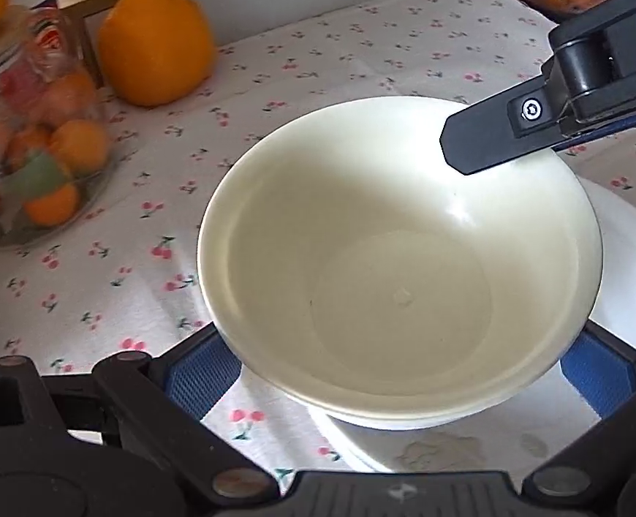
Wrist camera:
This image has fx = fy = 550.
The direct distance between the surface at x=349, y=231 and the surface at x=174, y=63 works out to 268 mm.
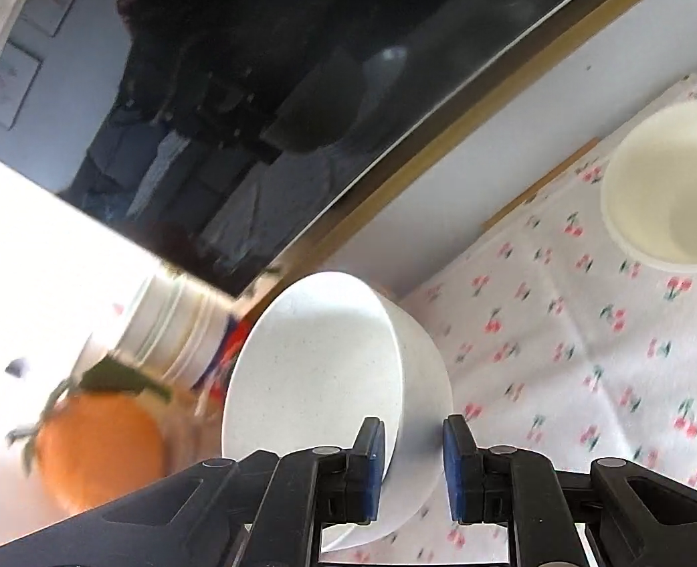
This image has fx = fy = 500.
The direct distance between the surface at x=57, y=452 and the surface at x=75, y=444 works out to 15 mm.
